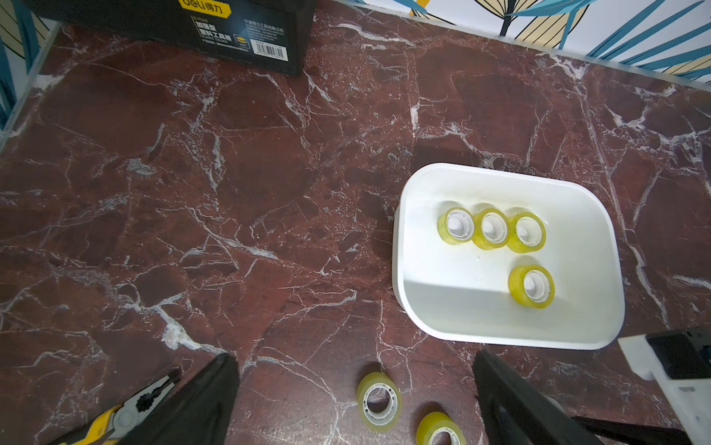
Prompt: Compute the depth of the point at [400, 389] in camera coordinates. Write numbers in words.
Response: eleven inches

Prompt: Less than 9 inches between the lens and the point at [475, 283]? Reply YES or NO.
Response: NO

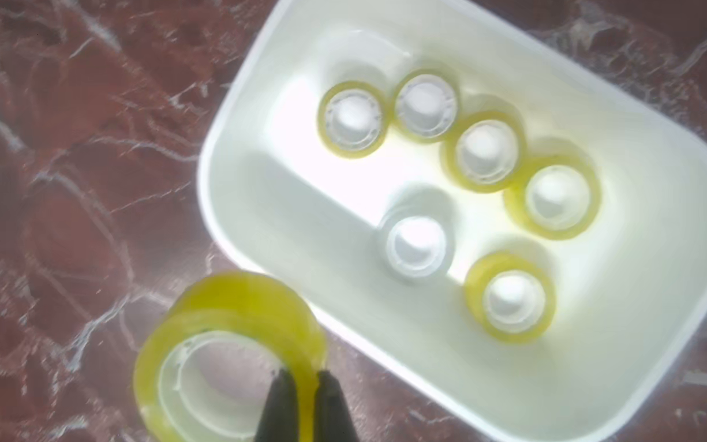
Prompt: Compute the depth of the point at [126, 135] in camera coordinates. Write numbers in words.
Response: ten inches

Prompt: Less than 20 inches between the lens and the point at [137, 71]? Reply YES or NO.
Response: YES

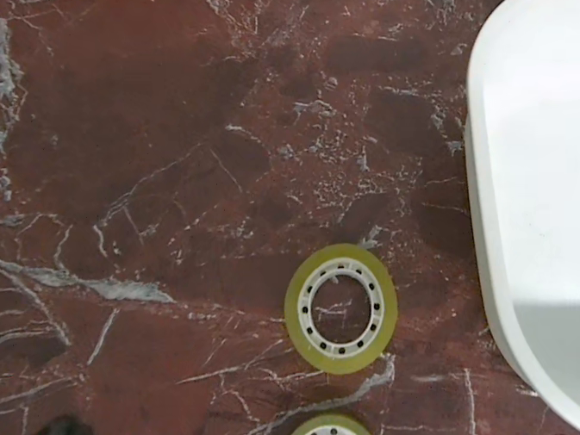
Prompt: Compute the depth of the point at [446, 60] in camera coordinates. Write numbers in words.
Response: eleven inches

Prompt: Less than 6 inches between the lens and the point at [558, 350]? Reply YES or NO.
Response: NO

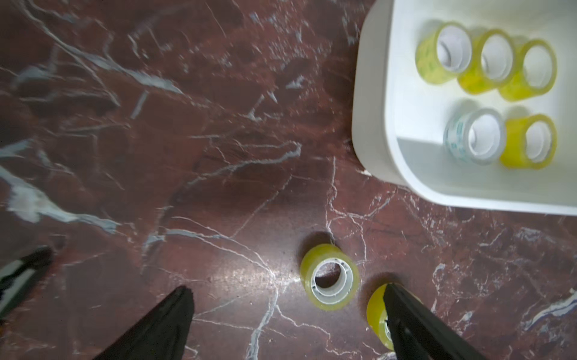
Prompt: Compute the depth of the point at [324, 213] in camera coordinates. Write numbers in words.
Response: seven inches

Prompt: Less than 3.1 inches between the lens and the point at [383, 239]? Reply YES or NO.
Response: NO

